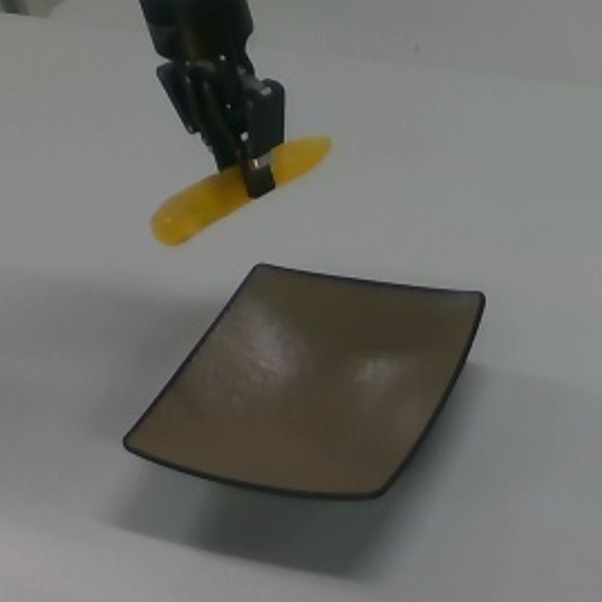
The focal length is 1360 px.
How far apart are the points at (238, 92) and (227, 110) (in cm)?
2.0
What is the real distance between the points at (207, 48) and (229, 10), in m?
0.032
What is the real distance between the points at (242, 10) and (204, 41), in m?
0.039
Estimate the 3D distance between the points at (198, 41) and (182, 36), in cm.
1.1
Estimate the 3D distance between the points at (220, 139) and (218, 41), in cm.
11.2
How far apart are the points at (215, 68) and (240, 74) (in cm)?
2.0
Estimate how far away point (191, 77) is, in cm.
102.2
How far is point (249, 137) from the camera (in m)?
1.007
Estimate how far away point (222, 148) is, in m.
1.067
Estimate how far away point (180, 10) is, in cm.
96.3
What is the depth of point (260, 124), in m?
0.995
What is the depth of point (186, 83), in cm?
102.4
